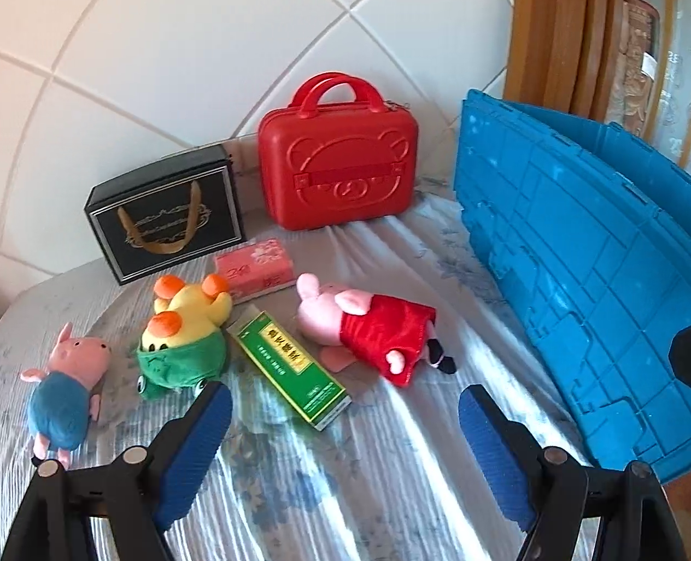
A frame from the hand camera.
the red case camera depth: 57.2 cm.
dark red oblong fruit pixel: Not visible.
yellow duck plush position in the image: (185, 337)
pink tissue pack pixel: (256, 269)
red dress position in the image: (371, 331)
